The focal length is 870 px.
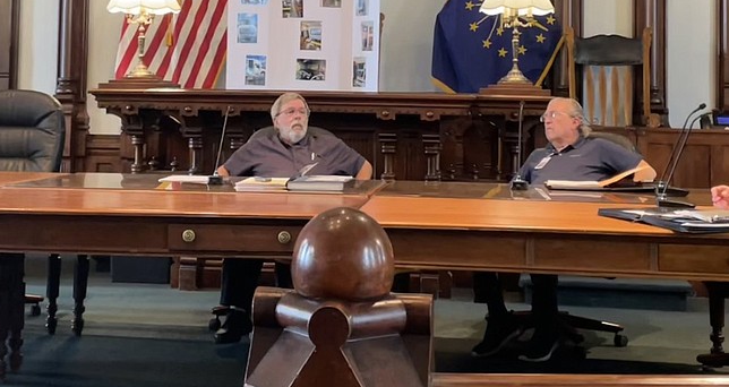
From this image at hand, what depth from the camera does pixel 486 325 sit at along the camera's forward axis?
12.7 ft

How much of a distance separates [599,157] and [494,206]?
1.24 m

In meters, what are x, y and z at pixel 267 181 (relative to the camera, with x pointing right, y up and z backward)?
(-0.33, 0.04, -3.01)

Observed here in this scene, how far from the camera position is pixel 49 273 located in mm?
3657

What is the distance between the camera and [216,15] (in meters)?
5.73

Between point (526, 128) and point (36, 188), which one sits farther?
point (526, 128)

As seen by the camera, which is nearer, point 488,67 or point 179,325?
point 179,325

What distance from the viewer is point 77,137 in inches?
232

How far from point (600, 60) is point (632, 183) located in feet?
7.35

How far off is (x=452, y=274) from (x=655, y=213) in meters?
2.43

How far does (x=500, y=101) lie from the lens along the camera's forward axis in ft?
14.7

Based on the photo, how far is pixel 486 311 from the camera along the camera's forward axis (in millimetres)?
4316

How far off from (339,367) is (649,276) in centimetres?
168

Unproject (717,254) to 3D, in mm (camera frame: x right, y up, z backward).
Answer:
(824, -141, -2029)

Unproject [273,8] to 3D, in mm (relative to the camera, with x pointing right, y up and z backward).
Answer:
(-573, 1165, -5442)

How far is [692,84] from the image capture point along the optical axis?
5.55m

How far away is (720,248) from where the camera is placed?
203cm

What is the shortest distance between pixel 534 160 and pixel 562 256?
65.9 inches

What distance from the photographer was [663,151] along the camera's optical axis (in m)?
4.90

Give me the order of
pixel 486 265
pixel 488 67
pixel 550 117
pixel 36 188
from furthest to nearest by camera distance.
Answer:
pixel 488 67 → pixel 550 117 → pixel 36 188 → pixel 486 265

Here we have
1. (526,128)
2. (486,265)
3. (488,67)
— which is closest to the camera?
(486,265)

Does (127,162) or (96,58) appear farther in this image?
(96,58)

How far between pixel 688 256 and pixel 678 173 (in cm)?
302
